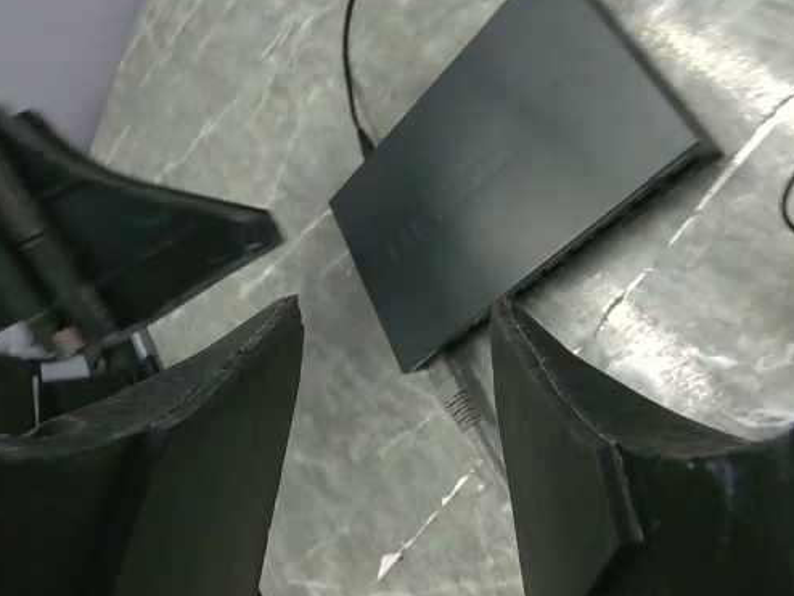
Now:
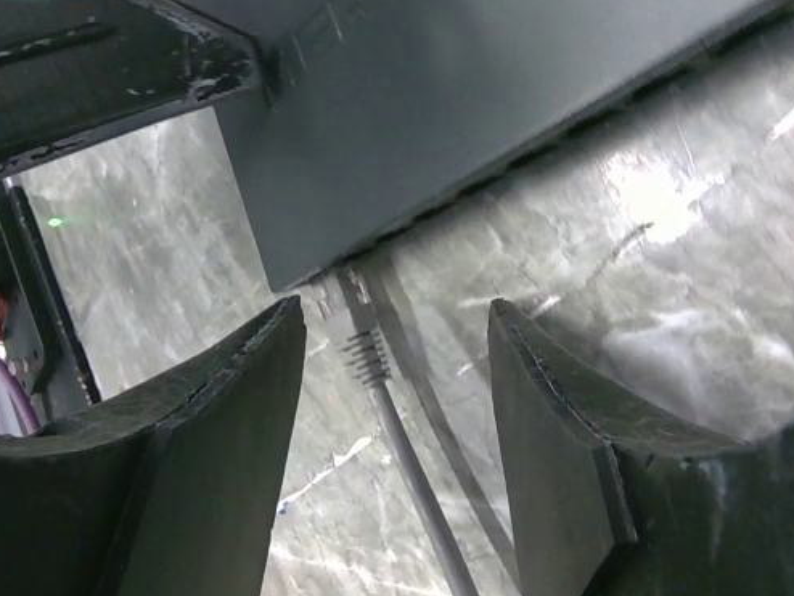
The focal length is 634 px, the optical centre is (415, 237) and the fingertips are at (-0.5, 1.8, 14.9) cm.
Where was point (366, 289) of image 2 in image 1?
[460, 368]
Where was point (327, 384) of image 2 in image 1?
[433, 445]
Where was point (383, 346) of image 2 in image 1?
[474, 402]
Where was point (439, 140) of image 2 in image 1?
[502, 265]
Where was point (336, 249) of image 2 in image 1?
[443, 337]
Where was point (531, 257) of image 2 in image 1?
[559, 329]
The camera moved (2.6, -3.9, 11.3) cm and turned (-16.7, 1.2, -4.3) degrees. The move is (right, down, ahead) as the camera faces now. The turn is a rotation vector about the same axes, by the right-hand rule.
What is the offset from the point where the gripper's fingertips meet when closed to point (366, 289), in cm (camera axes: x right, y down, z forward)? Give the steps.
Same point in image 1: (460, 368)
Lens distortion: small
With the camera's turn undone = (460, 368) rotated by (16.7, -1.2, 4.3) degrees = (443, 184)
Parallax in y = 184 − 289 = -105 px
Pixels from centre = 184 − 237 = -53 px
Depth = (focal length × move down − pixels from centre × move ahead) ÷ parallax = (634 × (-3.9) − (-53) × 11.3) ÷ (-105) = (-2472.6 − (-598.9)) ÷ (-105) = -1873.7 ÷ (-105) = 17.8 cm
Right of the camera = (x − centre x) × depth ÷ focal length = (366 − 415) × 17.8 ÷ 634 = -1.4 cm
Down from the camera = (y − centre y) × depth ÷ focal length = (289 − 237) × 17.8 ÷ 634 = 1.5 cm
From the fingertips = (right, down, depth) − fingertips = (-1.4, 1.5, 17.8) − (-0.5, 1.8, 14.9) = (-0.9, -0.3, 2.9) cm
Would closing now pinch that exact spot? no
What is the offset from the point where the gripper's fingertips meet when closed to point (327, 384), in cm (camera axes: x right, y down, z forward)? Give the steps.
Same point in image 1: (433, 445)
Lens distortion: small
With the camera's turn undone = (433, 445) rotated by (16.7, -1.2, 4.3) degrees = (411, 254)
Parallax in y = 254 − 384 = -130 px
Pixels from centre = 254 − 237 = 17 px
Depth = (focal length × move down − pixels from centre × move ahead) ÷ parallax = (634 × (-3.9) − 17 × 11.3) ÷ (-130) = (-2472.6 − 192.1) ÷ (-130) = -2664.7 ÷ (-130) = 20.5 cm
Right of the camera = (x − centre x) × depth ÷ focal length = (327 − 415) × 20.5 ÷ 634 = -2.8 cm
Down from the camera = (y − centre y) × depth ÷ focal length = (384 − 237) × 20.5 ÷ 634 = 4.8 cm
From the fingertips = (right, down, depth) − fingertips = (-2.8, 4.8, 20.5) − (-0.5, 1.8, 14.9) = (-2.3, 3.0, 5.6) cm
Would closing now pinch that exact spot? no
